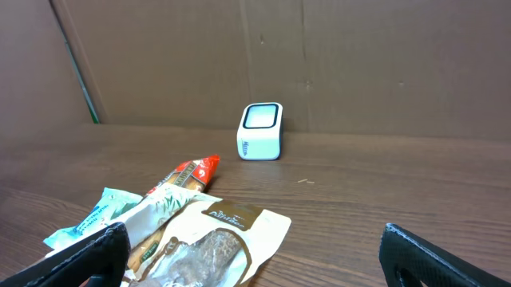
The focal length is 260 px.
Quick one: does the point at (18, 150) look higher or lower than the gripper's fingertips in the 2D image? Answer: Higher
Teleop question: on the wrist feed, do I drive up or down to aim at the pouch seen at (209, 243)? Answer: Down
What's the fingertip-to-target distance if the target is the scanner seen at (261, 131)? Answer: 43.5 centimetres
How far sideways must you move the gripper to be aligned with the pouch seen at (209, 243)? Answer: 5.3 centimetres to the left
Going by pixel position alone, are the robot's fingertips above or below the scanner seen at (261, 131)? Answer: Below
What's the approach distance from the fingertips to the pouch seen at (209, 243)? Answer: 15.9 centimetres
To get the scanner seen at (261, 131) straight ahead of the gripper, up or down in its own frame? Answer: Down
